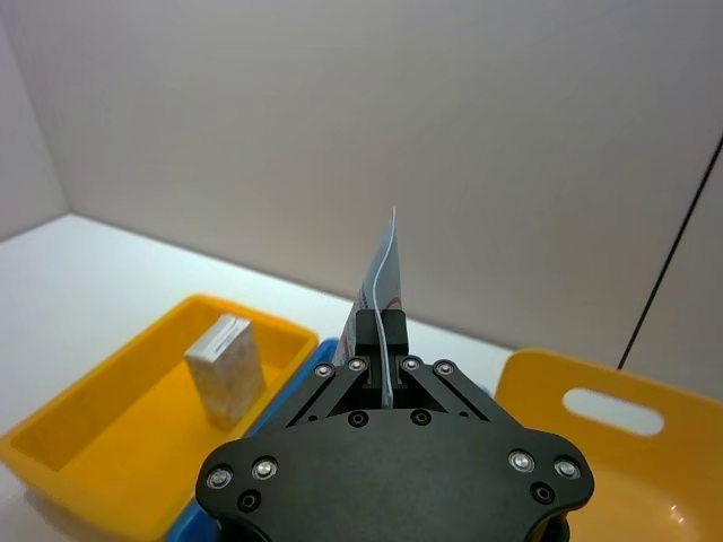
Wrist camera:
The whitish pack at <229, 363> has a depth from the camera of 40 cm.
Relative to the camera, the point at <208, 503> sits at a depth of 10 cm.
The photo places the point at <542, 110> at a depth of 39 cm.
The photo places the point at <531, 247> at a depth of 46 cm.
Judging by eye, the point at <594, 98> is 37 cm from the camera.
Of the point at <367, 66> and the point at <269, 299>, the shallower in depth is the point at <367, 66>.
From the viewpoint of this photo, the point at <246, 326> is 42 cm away.
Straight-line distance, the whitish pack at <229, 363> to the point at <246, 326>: 4 cm.
